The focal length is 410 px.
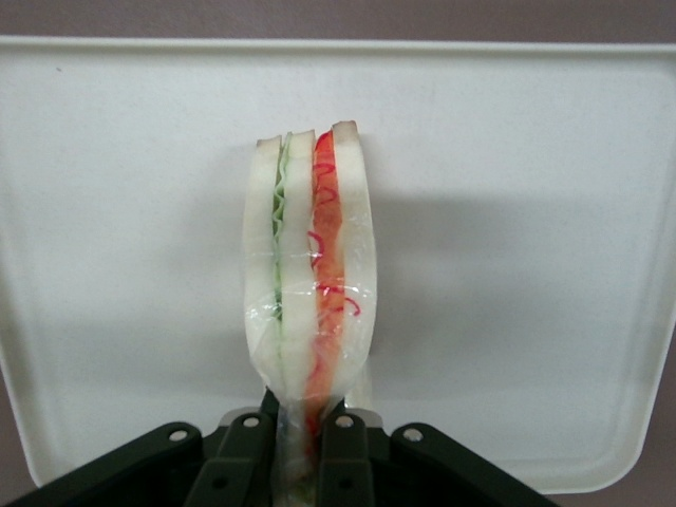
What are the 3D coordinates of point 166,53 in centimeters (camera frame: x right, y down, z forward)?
(-8.2, -9.6, 19.1)

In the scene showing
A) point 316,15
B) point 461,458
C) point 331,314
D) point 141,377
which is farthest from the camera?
point 141,377

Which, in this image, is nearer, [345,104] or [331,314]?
[331,314]

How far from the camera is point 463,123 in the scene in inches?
8.11

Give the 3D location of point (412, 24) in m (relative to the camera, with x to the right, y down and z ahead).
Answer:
(0.034, -0.111, 0.193)

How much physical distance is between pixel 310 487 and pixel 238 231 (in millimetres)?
136

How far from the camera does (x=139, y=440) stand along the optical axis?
0.355 feet

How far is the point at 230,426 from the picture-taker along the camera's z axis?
11.6 centimetres

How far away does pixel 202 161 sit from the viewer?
0.21 meters

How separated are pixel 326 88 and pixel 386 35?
3.7cm

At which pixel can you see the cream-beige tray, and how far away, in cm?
(507, 211), 22.0 cm

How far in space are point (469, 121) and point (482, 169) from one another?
25 millimetres

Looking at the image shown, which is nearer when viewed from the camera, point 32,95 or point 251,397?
point 32,95

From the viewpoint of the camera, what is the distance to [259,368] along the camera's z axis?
132mm

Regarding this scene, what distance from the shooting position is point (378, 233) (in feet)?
0.72

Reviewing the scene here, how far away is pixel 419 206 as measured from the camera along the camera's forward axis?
0.22 m

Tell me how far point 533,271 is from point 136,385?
240mm

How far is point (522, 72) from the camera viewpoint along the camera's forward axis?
0.657 ft

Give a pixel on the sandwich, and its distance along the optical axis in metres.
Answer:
(311, 275), 0.140 metres
